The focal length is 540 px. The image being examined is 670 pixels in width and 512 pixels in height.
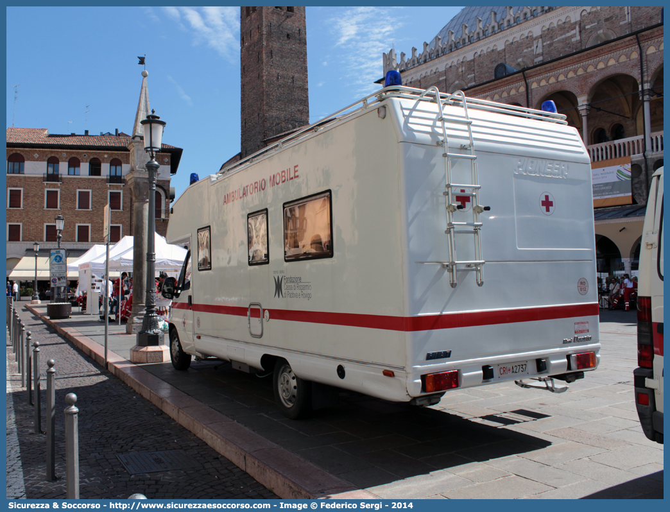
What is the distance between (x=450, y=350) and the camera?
4500 millimetres

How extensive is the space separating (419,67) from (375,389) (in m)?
38.9

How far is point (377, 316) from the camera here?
461cm

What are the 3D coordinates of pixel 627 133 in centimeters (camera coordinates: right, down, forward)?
(1485, -621, 2764)

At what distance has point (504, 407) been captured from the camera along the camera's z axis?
6.31 meters

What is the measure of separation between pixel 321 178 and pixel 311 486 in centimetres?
284

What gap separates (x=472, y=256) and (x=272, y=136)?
4552 centimetres

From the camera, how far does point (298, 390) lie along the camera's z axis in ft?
19.0

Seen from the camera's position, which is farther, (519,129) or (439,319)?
(519,129)

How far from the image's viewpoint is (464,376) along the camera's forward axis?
14.9ft

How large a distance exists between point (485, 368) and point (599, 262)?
2470 cm

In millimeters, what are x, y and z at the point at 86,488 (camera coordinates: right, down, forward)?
(-2011, 1886, 4410)

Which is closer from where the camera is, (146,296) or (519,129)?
(519,129)

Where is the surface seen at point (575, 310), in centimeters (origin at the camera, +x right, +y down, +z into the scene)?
(235, 53, 530)

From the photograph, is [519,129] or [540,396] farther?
[540,396]

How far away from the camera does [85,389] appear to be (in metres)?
8.34

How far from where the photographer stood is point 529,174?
5.16m

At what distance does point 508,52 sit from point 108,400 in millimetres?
34245

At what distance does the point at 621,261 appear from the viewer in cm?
2594

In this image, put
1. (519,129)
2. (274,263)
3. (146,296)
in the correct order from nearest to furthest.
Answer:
(519,129) → (274,263) → (146,296)

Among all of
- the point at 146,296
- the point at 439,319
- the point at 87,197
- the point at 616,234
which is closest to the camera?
the point at 439,319

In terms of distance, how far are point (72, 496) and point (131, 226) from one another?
173 ft

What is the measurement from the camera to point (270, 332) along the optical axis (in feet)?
20.5
